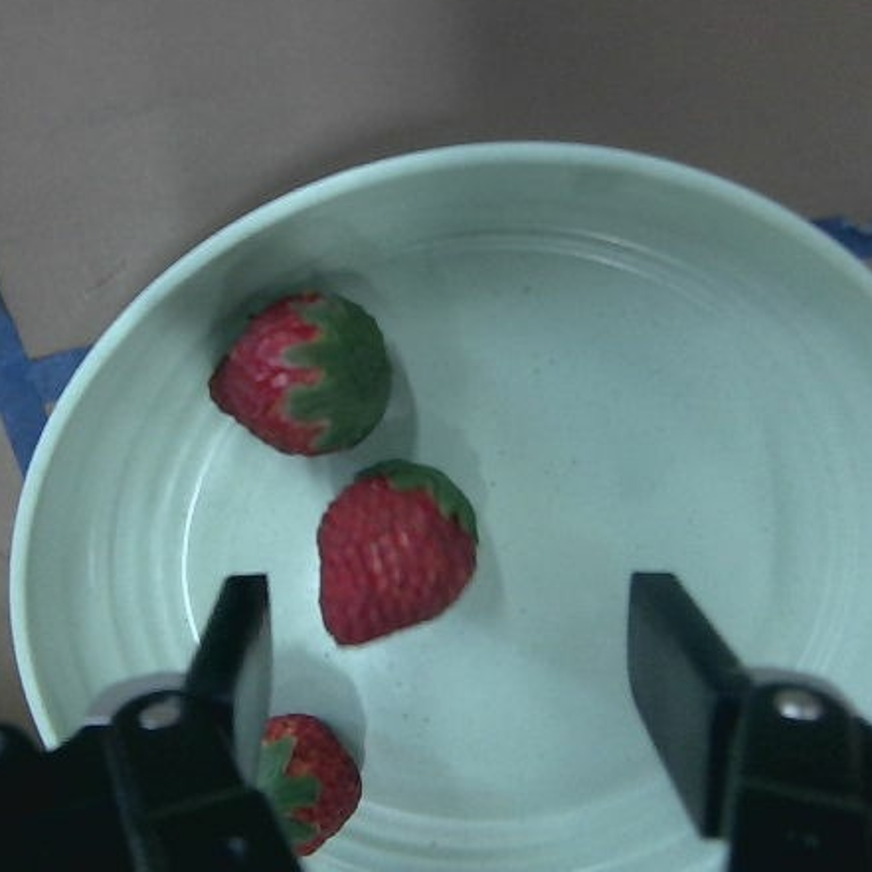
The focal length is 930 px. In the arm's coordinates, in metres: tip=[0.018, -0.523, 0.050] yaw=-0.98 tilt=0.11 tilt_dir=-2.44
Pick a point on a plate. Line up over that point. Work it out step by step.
Plate: at (653, 372)
Where the gripper would land: (445, 558)
Gap right in the picture ≈ 0.043 m
Gap up in the picture ≈ 0.031 m
Picture right, in the arm's axes = (cos(yaw), sin(yaw)) = (cos(-0.98), sin(-0.98)) = (0.557, -0.830)
Picture up, in the arm's axes = (-sin(yaw), cos(yaw)) = (0.830, 0.557)
Move = gap right × picture right + gap up × picture up = 0.043 × (0.557, -0.830) + 0.031 × (0.830, 0.557) = (0.050, -0.018) m
Target = tip + move = (0.018, -0.523) + (0.050, -0.018) = (0.068, -0.541) m
Distance to move = √(0.050² + (-0.018)²) = 0.053 m
Already lined up (within 0.02 m)? 0.053 ≥ 0.02, so no
